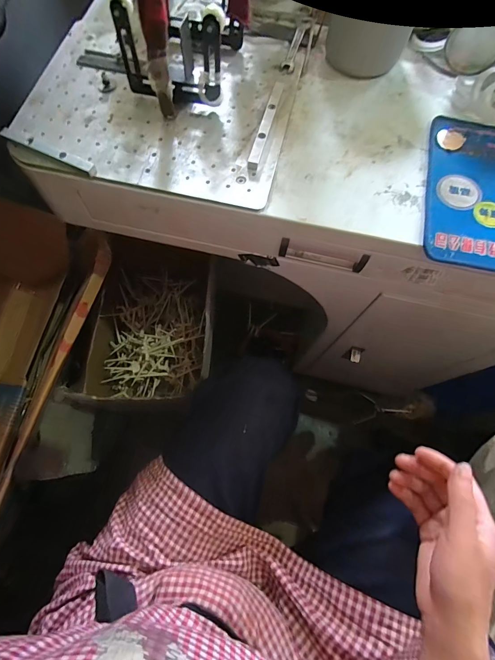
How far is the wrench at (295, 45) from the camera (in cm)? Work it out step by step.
Edges: (310, 22), (288, 73)
Real size across the line of sight ≈ 7.7 cm
Size in pixels = √((310 - 288)² + (73 - 22)²) = 56 px
Focal length ≈ 330 px
Depth = focal length × real size / size in pixels = 330 × 7.7 / 56 = 45.4 cm
